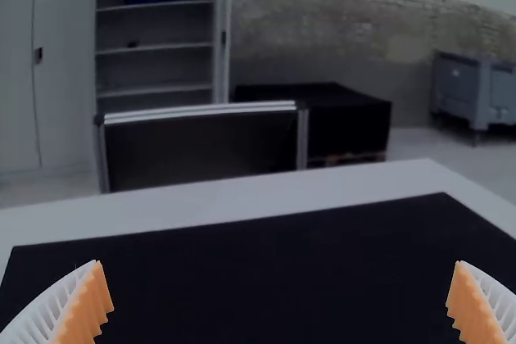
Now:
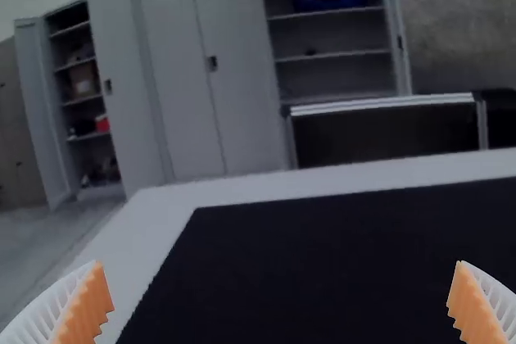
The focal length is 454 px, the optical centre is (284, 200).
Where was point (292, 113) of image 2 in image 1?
[106, 121]
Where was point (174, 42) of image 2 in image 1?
[9, 33]
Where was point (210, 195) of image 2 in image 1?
[27, 226]
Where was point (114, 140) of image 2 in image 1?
out of view
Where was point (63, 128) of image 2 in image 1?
out of view
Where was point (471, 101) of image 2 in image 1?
[293, 109]
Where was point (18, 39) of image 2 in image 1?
out of view
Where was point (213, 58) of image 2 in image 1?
[40, 50]
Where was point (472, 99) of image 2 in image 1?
[294, 107]
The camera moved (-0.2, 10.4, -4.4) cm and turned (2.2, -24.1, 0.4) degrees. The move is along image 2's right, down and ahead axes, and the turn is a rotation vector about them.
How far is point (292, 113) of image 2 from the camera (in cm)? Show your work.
In image 1: (106, 121)
Lens distortion: too large to triangulate
Estimated depth: about 165.0 cm
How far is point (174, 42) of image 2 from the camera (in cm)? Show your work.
In image 1: (9, 33)
Lens distortion: too large to triangulate
Estimated depth: about 330.9 cm
